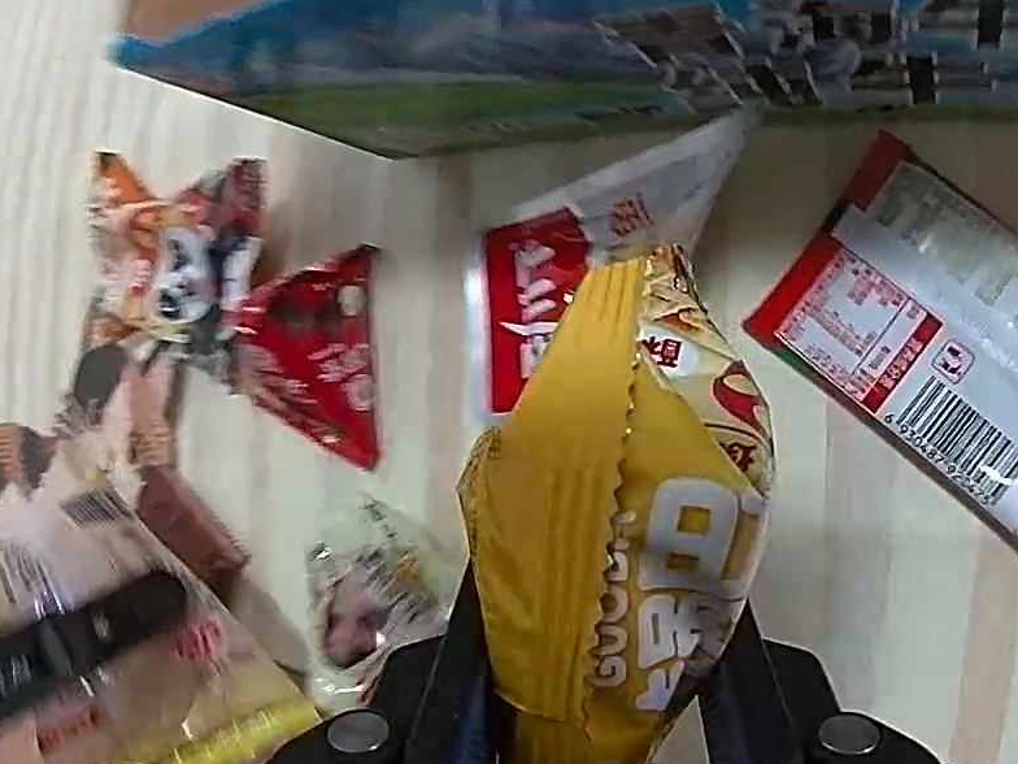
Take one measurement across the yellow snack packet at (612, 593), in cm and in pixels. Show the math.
Actual span ≈ 3.3 cm
Edges: (464, 516), (722, 650)
Span in pixels = √((722 - 464)² + (650 - 516)²) = 291 px
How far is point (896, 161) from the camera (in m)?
0.200
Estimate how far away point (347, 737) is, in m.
0.073
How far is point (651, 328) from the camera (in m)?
0.092
